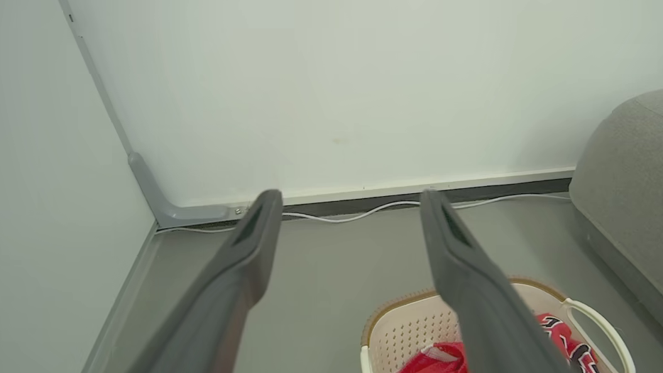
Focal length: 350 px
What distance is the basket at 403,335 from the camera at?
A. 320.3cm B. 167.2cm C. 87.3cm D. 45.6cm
D.
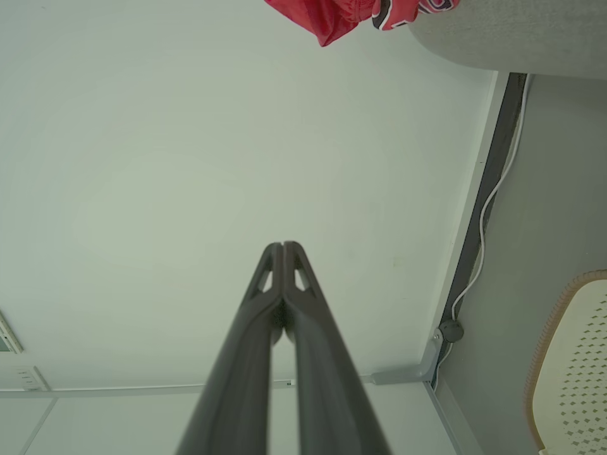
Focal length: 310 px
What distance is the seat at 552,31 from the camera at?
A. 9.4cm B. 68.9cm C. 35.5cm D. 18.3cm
D.
